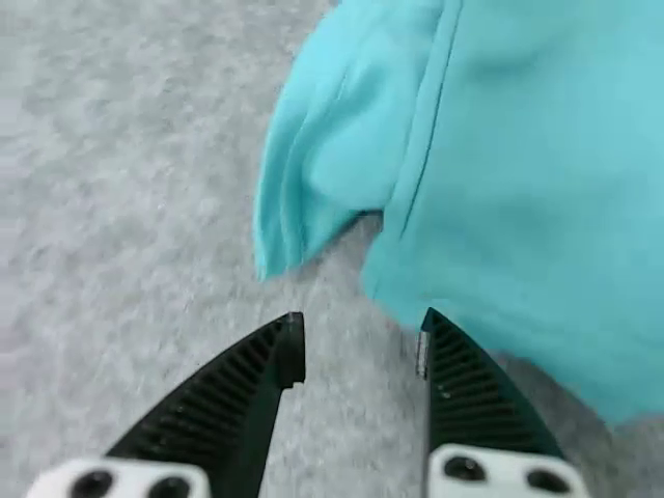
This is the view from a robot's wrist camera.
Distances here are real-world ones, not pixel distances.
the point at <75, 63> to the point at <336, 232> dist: 11.3 centimeters
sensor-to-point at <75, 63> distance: 17.2 centimeters
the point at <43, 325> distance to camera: 17.6 centimeters
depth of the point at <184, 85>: 17.2 centimeters
